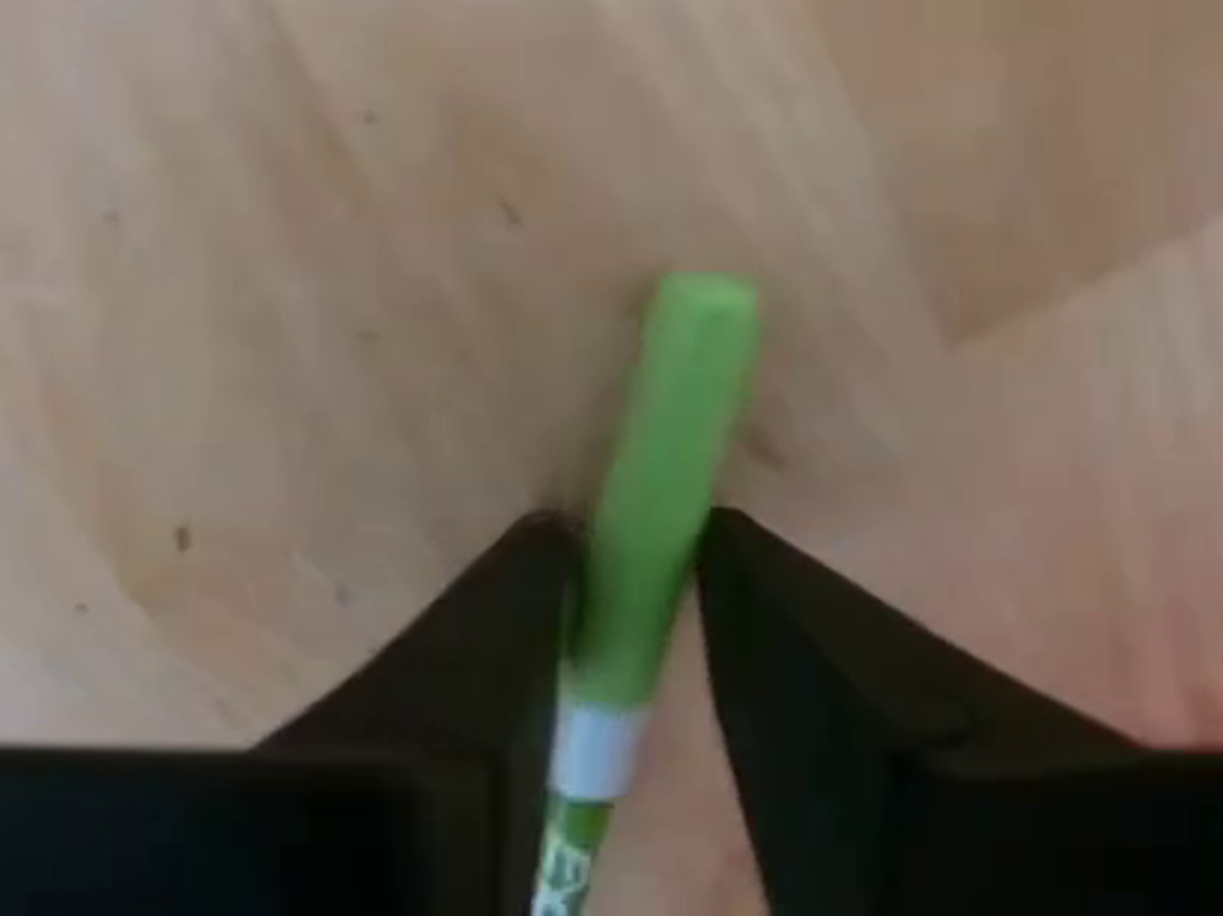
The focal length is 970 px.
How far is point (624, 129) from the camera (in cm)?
8.7
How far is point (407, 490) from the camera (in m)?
0.096
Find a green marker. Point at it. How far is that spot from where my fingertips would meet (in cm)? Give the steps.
Where the fingertips would meet: pixel (617, 546), depth: about 10.9 cm
Green marker: pixel (660, 452), depth: about 9.2 cm
Ahead = object depth - fingertip depth = 9.2 - 10.9 = -1.7 cm
Right of the fingertips: about 0.2 cm
Down from the fingertips: about -1.2 cm
Total distance = sqrt(ahead^2 + right^2 + down^2) = sqrt((-1.7)^2 + 0.2^2 + (-1.2)^2) = 2.1 cm
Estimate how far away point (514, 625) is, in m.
0.076
